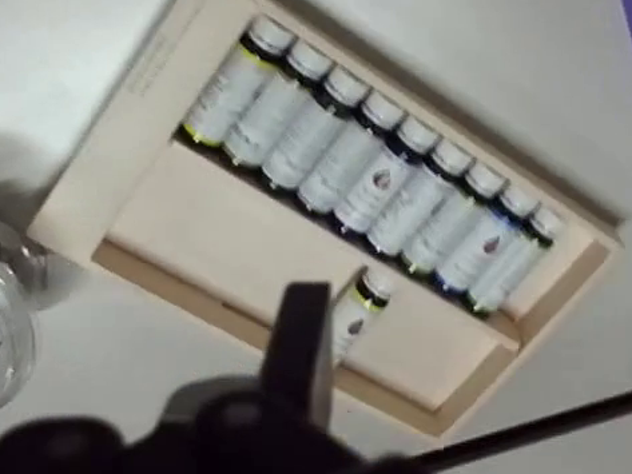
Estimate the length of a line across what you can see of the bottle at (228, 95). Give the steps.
Real span ≈ 7.6 cm
Edge pixels: (195, 142), (278, 25)
Span in pixels = sqrt((278 - 195)^2 + (142 - 25)^2) = 143 px
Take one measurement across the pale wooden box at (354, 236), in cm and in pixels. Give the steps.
Real span ≈ 28.1 cm
Edge pixels: (117, 88), (533, 348)
Span in pixels = sqrt((533 - 117)^2 + (348 - 88)^2) = 491 px
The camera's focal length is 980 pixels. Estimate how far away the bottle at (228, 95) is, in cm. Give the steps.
Depth = focal length * real span / span in pixels = 980 * 7.6 / 143 = 52.1 cm
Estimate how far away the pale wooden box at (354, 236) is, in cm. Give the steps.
Depth = focal length * real span / span in pixels = 980 * 28.1 / 491 = 56.1 cm
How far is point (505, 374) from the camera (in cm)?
60.1
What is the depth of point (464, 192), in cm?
54.3
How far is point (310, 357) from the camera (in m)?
0.13
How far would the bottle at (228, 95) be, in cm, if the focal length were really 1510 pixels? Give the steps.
Depth = focal length * real span / span in pixels = 1510 * 7.6 / 143 = 80.3 cm
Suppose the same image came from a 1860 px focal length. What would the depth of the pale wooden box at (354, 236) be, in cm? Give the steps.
Depth = focal length * real span / span in pixels = 1860 * 28.1 / 491 = 106.4 cm
